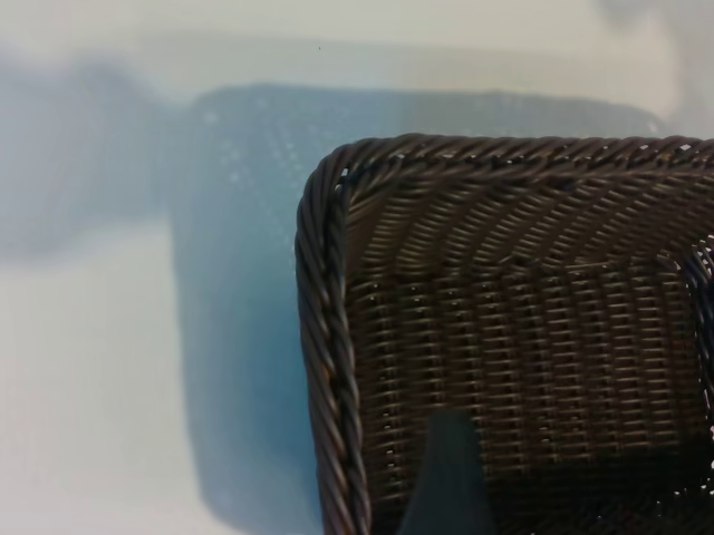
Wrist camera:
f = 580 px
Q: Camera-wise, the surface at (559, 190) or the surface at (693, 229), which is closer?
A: The surface at (559, 190), it seems.
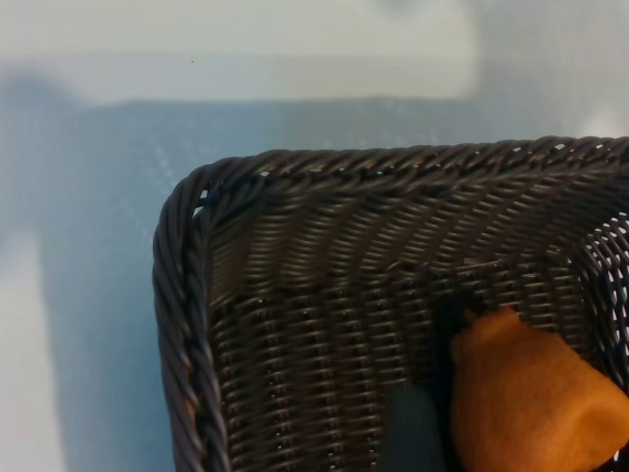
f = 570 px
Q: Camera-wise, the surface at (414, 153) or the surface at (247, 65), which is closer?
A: The surface at (414, 153), it seems.
